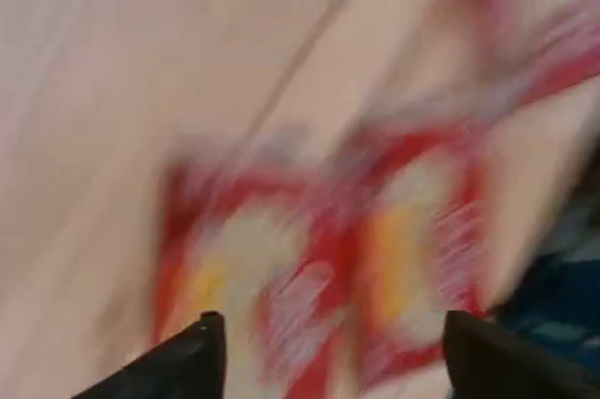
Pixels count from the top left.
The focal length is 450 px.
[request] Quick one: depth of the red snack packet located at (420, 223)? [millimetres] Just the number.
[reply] 277
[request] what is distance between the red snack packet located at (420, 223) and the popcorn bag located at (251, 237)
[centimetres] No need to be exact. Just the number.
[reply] 11
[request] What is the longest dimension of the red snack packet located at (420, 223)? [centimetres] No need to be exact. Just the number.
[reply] 16
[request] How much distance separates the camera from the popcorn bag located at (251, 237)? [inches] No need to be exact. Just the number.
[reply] 9
